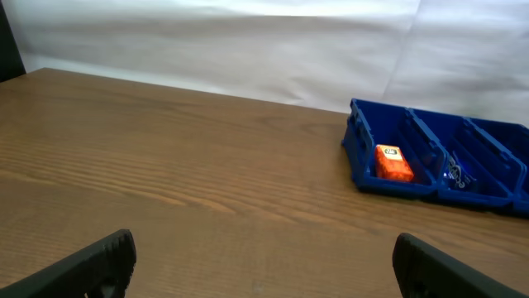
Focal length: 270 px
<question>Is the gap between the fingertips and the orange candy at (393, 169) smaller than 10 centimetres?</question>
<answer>no</answer>
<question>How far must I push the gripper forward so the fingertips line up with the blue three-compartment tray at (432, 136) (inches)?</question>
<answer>11.3 inches</answer>
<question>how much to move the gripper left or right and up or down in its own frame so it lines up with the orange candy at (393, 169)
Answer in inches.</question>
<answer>6.7 inches to the right; 4.5 inches down</answer>
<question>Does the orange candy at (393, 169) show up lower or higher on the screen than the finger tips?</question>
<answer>higher</answer>
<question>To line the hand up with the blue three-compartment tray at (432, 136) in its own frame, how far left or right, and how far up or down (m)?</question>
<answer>0.226 metres to the right; 0.076 metres down</answer>
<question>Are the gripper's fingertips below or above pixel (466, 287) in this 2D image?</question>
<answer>above</answer>
